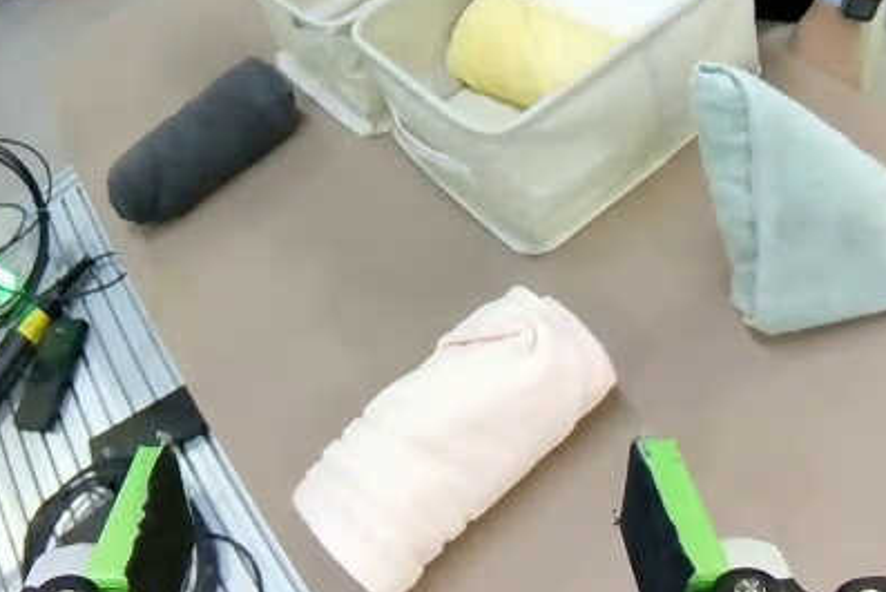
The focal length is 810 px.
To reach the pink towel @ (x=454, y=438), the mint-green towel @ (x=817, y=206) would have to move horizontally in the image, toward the left.
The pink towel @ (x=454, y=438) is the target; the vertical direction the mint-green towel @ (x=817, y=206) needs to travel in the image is down.
